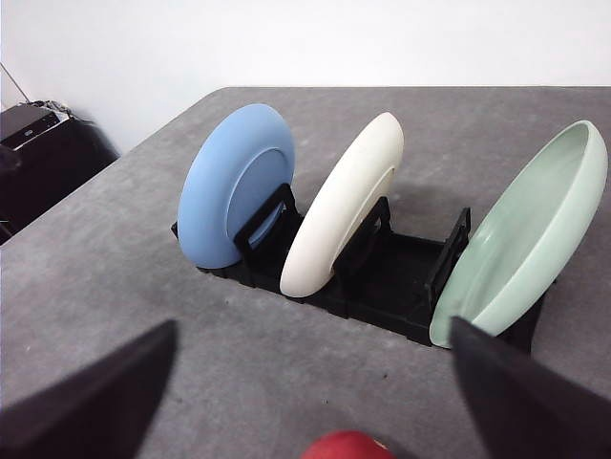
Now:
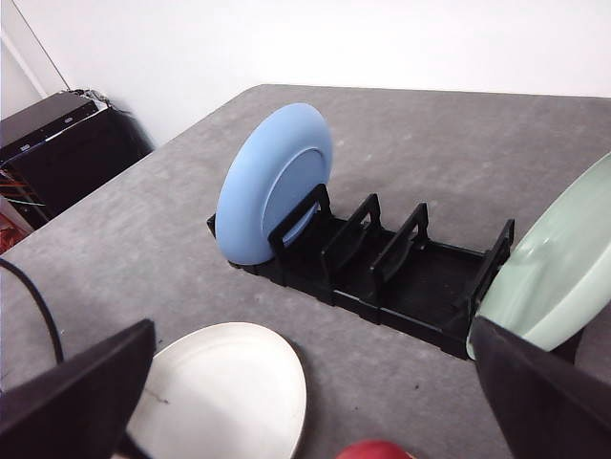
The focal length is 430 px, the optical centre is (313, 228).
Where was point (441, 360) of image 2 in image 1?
[407, 349]
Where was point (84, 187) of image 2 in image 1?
[49, 201]
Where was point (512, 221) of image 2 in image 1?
[467, 209]
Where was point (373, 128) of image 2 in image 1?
[336, 126]
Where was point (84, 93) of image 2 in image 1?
[44, 104]
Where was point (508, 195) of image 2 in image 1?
[466, 185]
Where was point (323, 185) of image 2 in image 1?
[286, 184]
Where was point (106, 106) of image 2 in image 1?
[67, 117]
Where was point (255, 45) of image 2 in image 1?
[215, 48]
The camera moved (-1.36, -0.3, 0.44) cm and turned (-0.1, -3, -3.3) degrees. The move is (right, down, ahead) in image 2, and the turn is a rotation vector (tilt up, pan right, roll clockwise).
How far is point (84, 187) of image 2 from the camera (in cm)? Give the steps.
Match in image 1: (49, 201)
Lens distortion: small
With the camera's turn undone = (49, 201) rotated by (0.1, 3, 3.3) degrees = (81, 187)
Parallax in x = 81 - 84 = -3 px, too small to triangulate
Depth ~ 176.9 cm
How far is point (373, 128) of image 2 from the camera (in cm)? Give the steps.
Match in image 1: (336, 126)
Lens distortion: small
With the camera's turn undone = (336, 126) rotated by (0.1, 3, 3.3) degrees = (365, 127)
Parallax in x = 365 - 373 = -8 px, too small to triangulate
Depth ~ 74.1 cm
